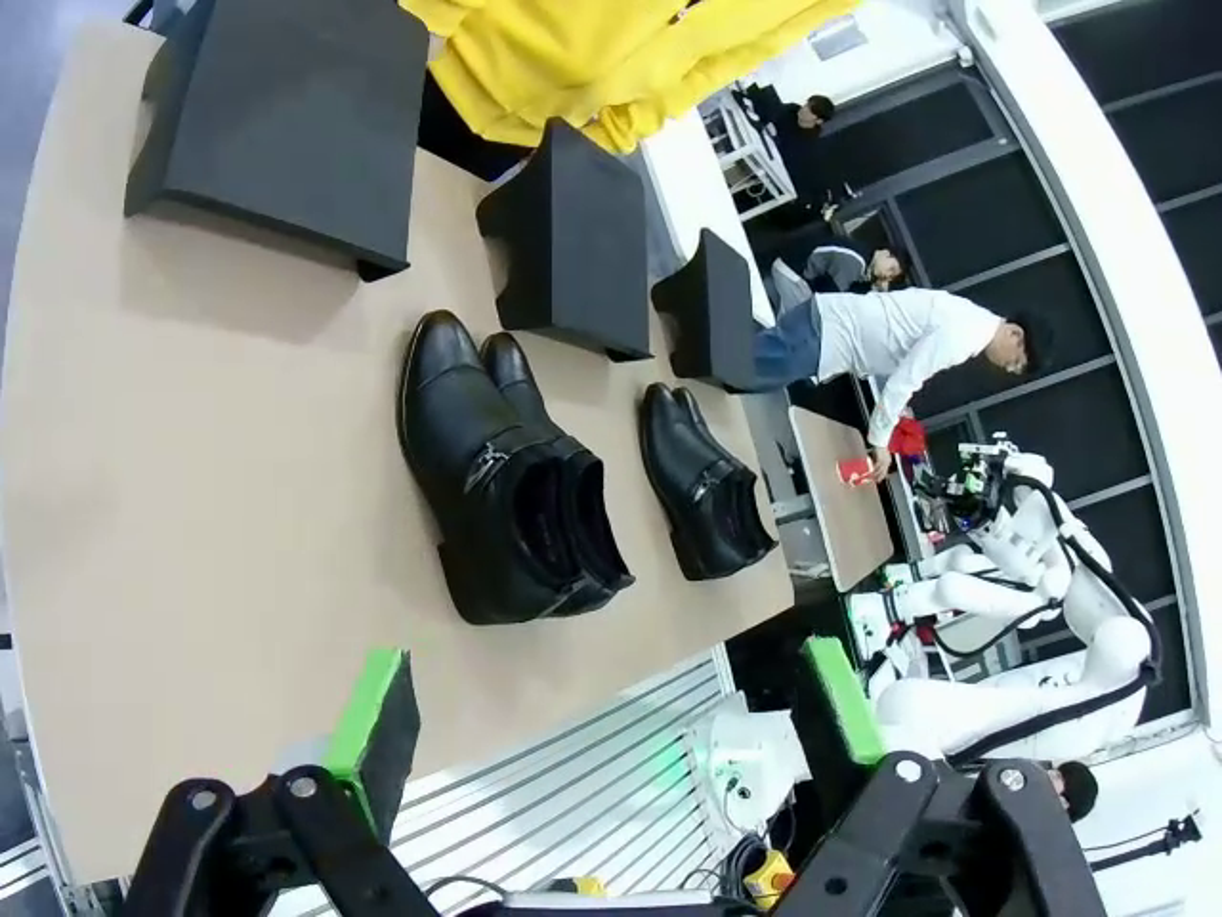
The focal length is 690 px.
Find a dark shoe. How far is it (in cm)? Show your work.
Location: (489, 472)
Edge pixels: (420, 486), (549, 443)
Size in the image = sqrt((549 - 420)**2 + (486 - 443)**2) = 136 px
Actual size ~ 10.8 cm
Depth = focal length * actual size / size in the image = 690 * 10.8 / 136 = 54.8 cm
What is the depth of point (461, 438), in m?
0.520
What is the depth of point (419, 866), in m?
0.567
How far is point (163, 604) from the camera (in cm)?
33.5
